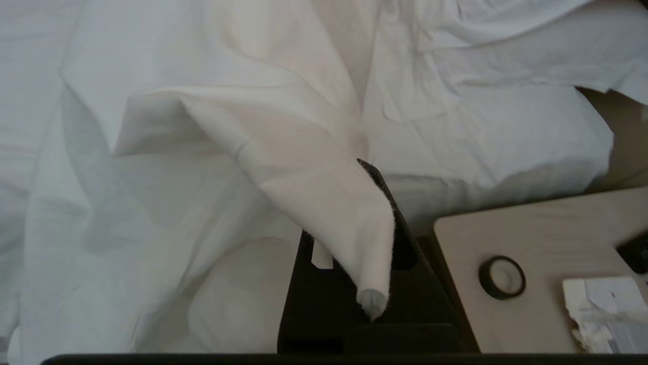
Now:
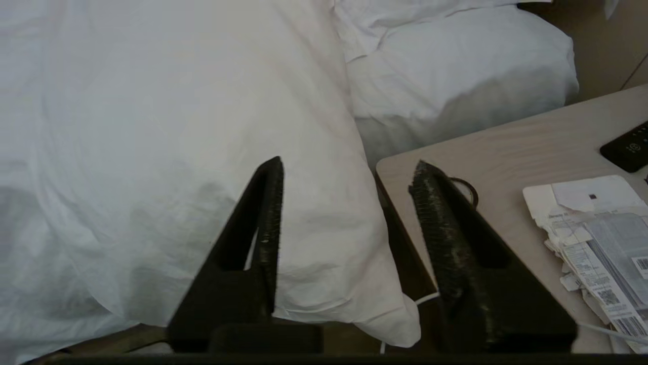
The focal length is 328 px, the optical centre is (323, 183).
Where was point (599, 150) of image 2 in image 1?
[616, 247]
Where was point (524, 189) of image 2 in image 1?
[564, 281]
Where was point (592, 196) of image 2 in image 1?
[612, 295]
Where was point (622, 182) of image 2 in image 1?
[634, 285]
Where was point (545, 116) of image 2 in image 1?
[576, 201]
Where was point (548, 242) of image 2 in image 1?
[576, 332]
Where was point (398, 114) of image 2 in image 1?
[462, 179]
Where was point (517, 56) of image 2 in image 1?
[572, 145]
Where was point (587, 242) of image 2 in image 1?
[608, 340]
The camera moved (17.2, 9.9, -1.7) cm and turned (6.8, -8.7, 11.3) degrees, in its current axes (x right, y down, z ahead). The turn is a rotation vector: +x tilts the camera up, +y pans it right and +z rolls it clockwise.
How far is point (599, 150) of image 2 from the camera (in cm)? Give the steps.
Match in image 1: (616, 247)
Lens distortion: small
Corrected for the turn = (616, 247) rotated by (-6.8, 8.7, -11.3) degrees = (742, 226)
Parallax in x = 742 - 599 = 143 px
Pixels from centre = 742 - 323 = 419 px
Depth = (focal length × move right - pixels from centre × move ahead) / parallax = (328 × 17.2 - 419 × (-1.7)) / 143 = (5641.6 - (-712.3)) / 143 = 6353.9 / 143 = 44.4 cm
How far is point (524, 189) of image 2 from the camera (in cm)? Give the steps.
Match in image 1: (564, 281)
Lens distortion: small
Corrected for the turn = (564, 281) rotated by (-6.8, 8.7, -11.3) degrees = (686, 278)
Parallax in x = 686 - 524 = 162 px
Pixels from centre = 686 - 323 = 363 px
Depth = (focal length × move right - pixels from centre × move ahead) / parallax = (328 × 17.2 - 363 × (-1.7)) / 162 = (5641.6 - (-617.1)) / 162 = 6258.7 / 162 = 38.6 cm
